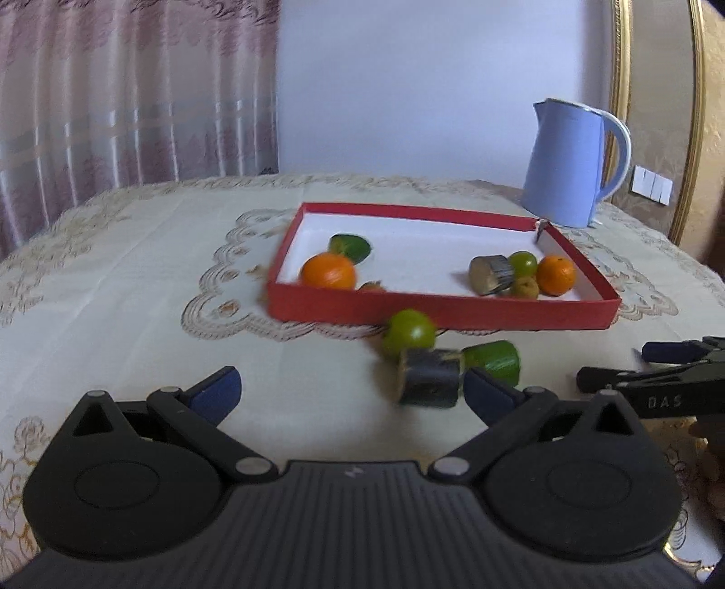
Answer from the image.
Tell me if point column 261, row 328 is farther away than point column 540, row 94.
No
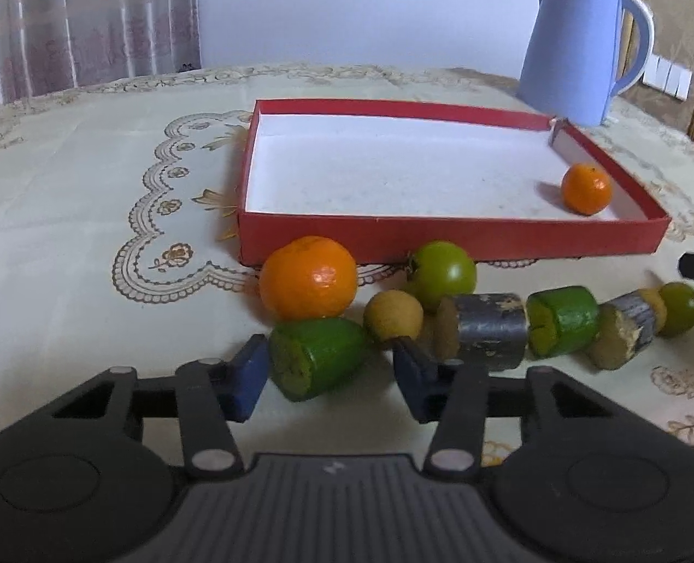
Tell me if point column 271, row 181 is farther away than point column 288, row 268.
Yes
